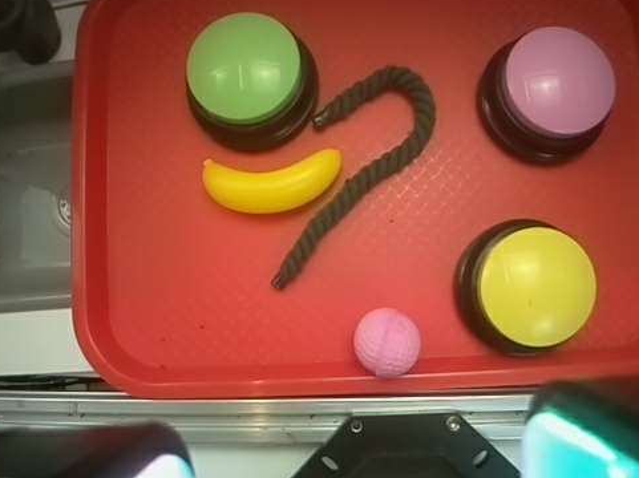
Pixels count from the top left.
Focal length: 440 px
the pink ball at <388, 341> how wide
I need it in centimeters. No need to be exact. 4 centimeters
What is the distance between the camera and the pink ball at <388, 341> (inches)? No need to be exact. 10 inches
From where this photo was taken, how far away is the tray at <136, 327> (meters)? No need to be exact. 0.29 meters
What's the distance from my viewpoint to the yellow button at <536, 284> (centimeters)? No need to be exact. 25 centimeters
